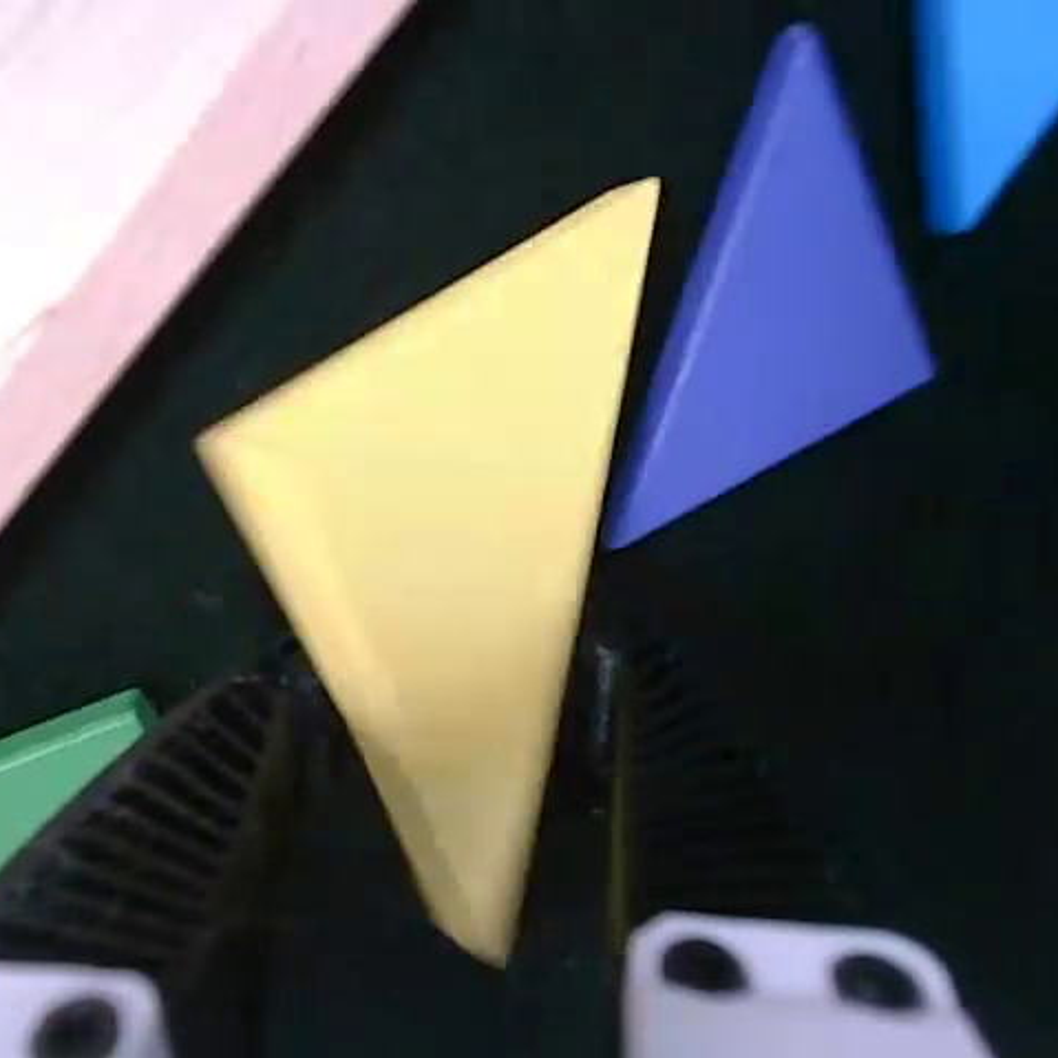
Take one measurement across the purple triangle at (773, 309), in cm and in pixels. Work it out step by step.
True size ≈ 3.7 cm
Opposite edges: (687, 279), (933, 366)
Size in the image = sqrt((933 - 687)^2 + (366 - 279)^2) = 261 px
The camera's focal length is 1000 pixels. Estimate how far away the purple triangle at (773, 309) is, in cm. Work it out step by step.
Distance = focal length * true size / size in the image = 1000 * 3.7 / 261 = 14.2 cm
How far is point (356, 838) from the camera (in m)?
0.155
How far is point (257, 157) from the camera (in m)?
0.123
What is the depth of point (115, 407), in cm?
13.2
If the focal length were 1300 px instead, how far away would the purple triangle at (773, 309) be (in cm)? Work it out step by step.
Distance = focal length * true size / size in the image = 1300 * 3.7 / 261 = 18.4 cm
